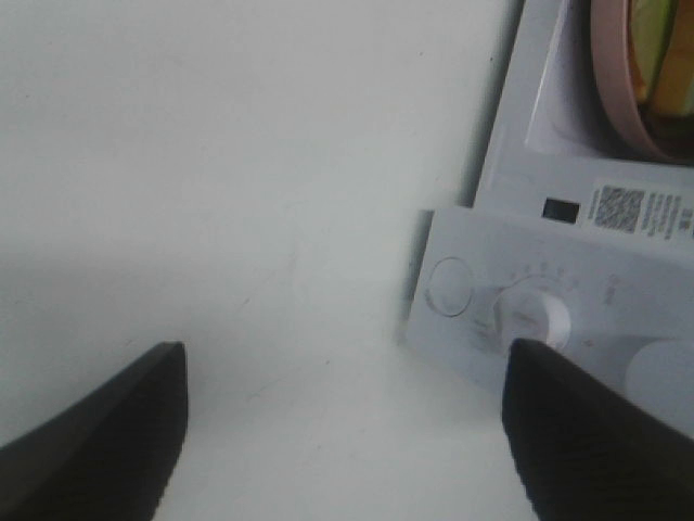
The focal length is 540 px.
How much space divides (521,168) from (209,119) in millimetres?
173

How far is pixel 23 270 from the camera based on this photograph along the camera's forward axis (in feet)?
0.800

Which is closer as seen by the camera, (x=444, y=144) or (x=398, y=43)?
(x=398, y=43)

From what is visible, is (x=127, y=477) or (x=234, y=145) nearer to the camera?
(x=127, y=477)

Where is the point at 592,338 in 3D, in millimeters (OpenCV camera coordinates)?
(117, 47, 261)

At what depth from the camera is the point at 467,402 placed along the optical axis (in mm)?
442

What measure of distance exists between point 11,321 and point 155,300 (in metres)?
0.063

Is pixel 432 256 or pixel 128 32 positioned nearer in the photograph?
pixel 128 32

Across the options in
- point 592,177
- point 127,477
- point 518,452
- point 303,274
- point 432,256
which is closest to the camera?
point 127,477

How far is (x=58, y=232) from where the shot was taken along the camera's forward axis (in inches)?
9.76

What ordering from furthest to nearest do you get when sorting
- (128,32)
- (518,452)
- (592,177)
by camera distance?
(592,177) → (128,32) → (518,452)

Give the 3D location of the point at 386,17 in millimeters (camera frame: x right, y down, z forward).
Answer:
(23, -131, 321)

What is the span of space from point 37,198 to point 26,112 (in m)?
0.037

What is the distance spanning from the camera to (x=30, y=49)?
0.228 metres

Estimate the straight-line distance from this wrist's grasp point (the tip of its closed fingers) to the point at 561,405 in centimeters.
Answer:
4.5

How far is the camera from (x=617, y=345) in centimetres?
25.2

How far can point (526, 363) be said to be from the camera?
109 millimetres

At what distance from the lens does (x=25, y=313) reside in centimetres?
24.8

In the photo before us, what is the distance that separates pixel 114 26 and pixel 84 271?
11.3 centimetres

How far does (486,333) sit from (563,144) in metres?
0.140

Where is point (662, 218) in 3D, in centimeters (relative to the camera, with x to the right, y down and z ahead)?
(14.0, -0.9, 24.4)

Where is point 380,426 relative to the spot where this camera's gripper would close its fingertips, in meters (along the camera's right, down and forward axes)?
(0.024, 0.102, 0.270)

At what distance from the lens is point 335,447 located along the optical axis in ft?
1.218

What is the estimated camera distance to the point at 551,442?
0.100m

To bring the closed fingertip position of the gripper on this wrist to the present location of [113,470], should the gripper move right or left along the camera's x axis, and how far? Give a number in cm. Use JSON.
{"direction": "left", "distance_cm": 3.6}

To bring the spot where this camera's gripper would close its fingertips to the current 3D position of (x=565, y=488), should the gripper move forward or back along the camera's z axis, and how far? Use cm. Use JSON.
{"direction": "back", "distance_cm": 2.5}

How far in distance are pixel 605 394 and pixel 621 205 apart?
0.633ft
